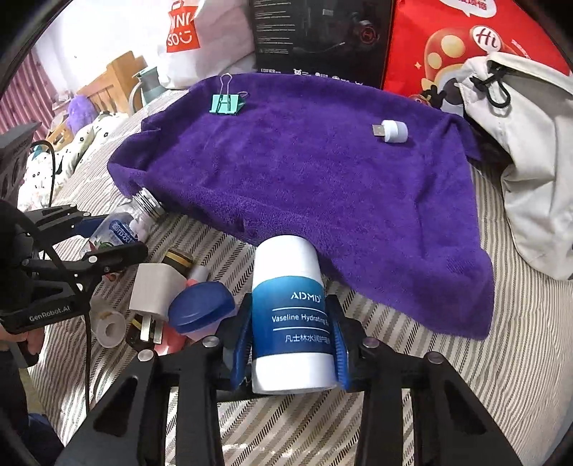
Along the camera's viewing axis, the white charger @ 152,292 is 0.096m out.
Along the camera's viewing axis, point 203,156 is 0.191m out.
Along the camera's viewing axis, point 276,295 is 0.089m out.
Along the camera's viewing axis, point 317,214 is 0.150m out.
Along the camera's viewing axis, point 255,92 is 0.237m out.
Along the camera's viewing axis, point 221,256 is 0.144m out.
